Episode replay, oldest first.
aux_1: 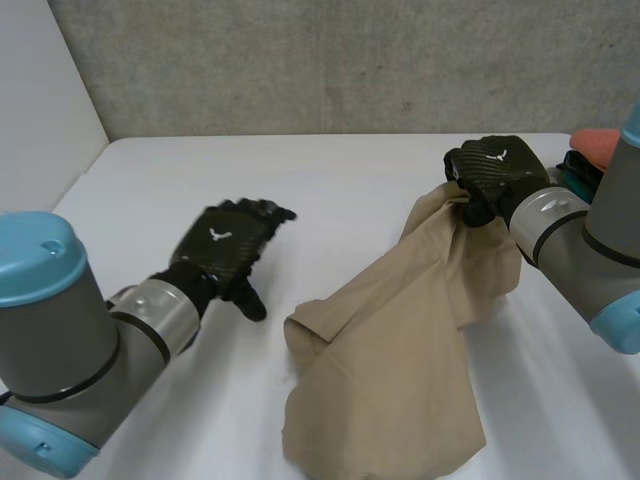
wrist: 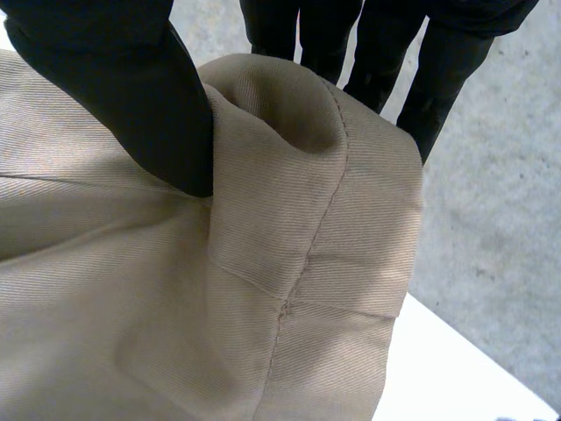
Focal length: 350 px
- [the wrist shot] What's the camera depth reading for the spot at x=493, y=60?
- roughly 51.0 cm
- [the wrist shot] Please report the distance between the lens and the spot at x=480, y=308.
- roughly 57.0 cm
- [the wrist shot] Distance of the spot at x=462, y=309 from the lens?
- roughly 58.3 cm
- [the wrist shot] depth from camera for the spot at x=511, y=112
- roughly 51.1 cm
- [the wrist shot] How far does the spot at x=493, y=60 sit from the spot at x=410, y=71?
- roughly 11.6 cm
